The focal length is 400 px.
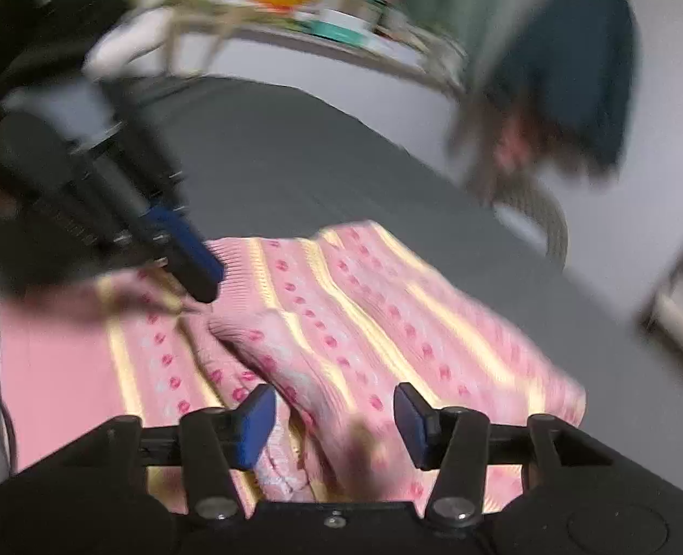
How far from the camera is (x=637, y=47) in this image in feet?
3.37

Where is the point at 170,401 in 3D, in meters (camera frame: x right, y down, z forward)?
(-0.084, 0.060, 0.181)

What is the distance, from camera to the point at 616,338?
1.465 ft

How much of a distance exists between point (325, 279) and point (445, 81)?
1275mm

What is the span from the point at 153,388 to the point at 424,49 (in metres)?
1.42

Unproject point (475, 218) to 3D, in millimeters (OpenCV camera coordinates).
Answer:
(200, -89, 587)

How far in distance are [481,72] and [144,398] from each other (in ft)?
5.10

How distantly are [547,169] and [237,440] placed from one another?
1808mm

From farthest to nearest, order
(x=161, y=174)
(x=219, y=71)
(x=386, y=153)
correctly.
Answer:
(x=219, y=71), (x=386, y=153), (x=161, y=174)

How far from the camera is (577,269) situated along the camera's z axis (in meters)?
1.54

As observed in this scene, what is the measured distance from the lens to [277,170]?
0.49 m

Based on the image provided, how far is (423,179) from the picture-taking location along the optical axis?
0.65 m

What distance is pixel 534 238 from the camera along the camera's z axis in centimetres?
140.4

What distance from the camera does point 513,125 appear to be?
1.33 m

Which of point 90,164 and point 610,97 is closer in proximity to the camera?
point 90,164

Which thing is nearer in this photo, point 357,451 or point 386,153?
point 357,451

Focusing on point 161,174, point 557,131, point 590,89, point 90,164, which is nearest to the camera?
point 90,164

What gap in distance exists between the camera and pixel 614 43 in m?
1.04

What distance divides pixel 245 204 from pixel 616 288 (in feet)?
5.27

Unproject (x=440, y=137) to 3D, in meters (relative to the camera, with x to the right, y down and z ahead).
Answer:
(0.393, -0.555, 1.517)

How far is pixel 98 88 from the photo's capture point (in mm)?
175

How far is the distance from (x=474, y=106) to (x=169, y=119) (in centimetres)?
133.2

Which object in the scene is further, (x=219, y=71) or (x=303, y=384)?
(x=219, y=71)
